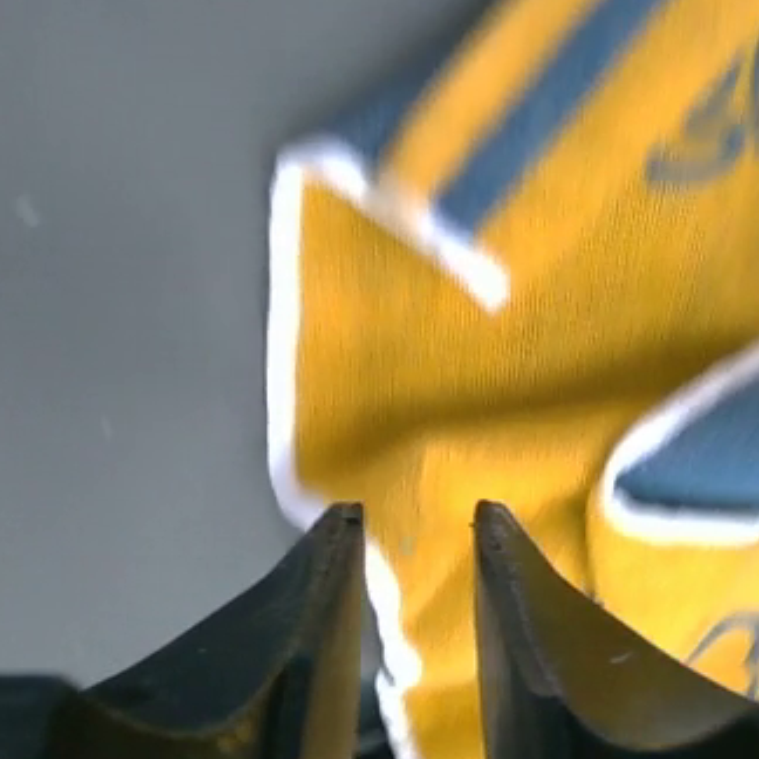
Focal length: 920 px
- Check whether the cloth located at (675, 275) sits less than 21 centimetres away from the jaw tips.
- yes
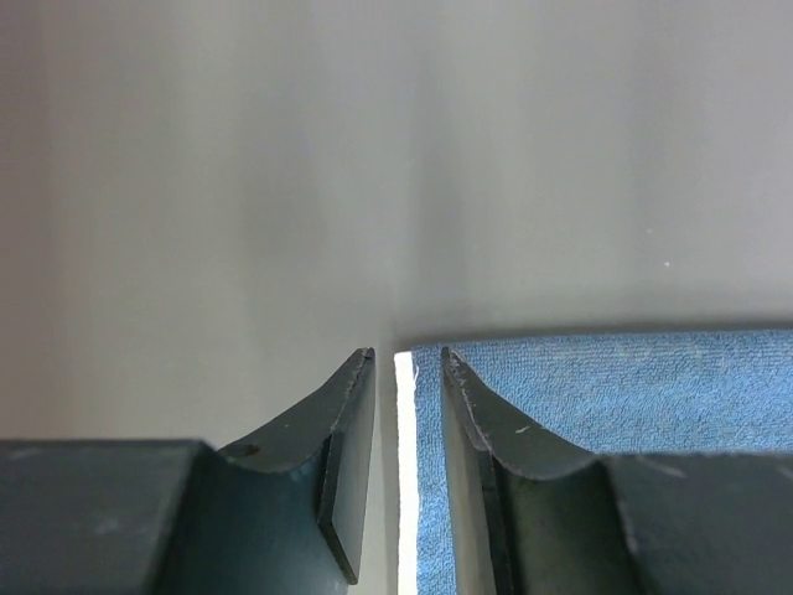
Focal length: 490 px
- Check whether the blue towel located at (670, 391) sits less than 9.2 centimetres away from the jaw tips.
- no
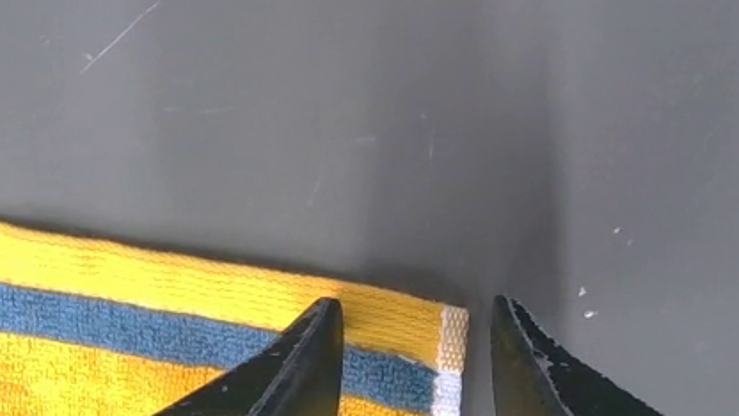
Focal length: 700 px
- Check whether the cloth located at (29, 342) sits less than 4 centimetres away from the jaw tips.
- no
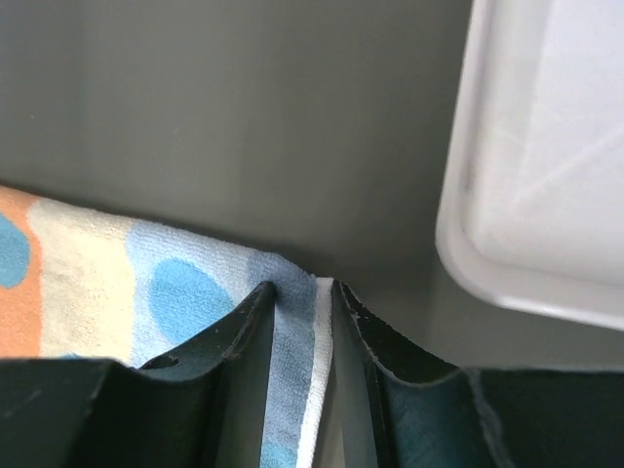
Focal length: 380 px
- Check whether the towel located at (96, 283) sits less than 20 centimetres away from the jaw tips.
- yes
